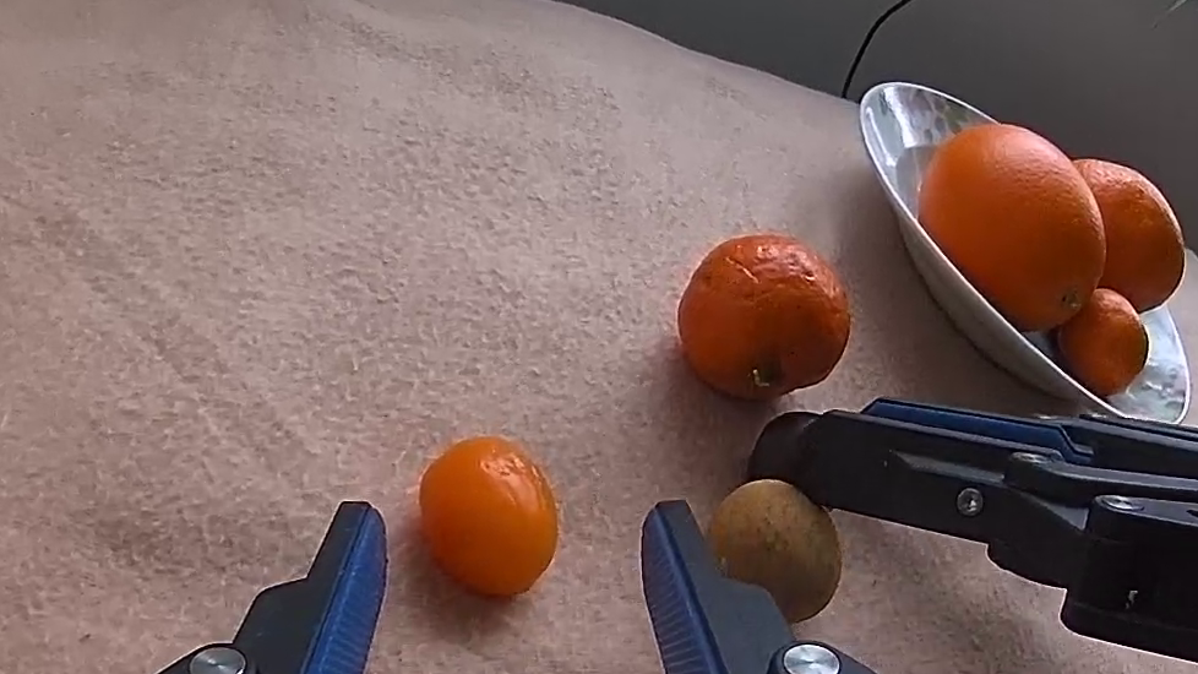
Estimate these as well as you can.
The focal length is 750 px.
To fit around the small smooth orange citrus fruit at (484, 494), the fingers should spread 2.4 cm.
The distance from the peach-coloured cloth at (15, 344) to the tan round fruit at (771, 538) is 15.6 cm.
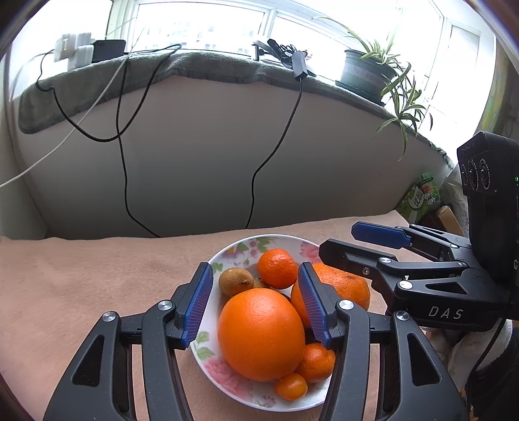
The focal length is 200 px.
To fit around the tiny orange fruit at (276, 265), the fingers should spread 3.3 cm.
The distance from the tiny orange fruit at (276, 265) to the small brown fruit at (235, 281) is 3.9 cm.
